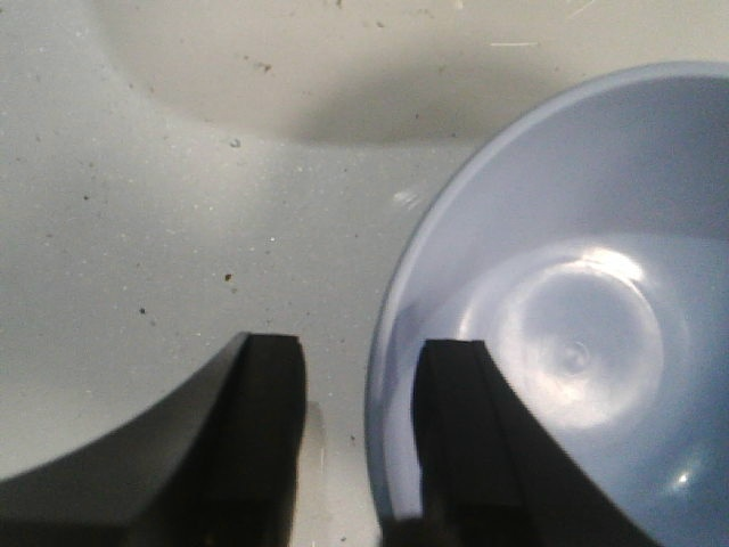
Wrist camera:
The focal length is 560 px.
the spot at pixel x=40, y=446 depth estimate	14.9cm
which farther the spot at pixel x=148, y=184 or the spot at pixel x=386, y=418	The spot at pixel x=148, y=184
lens-to-spot at pixel x=530, y=504 distance	7.1cm
distance camera to the spot at pixel x=227, y=218	15.7cm
real distance the spot at pixel x=227, y=332 to the spot at pixel x=40, y=446	5.6cm
lens-to-spot at pixel x=581, y=471 distance	7.7cm
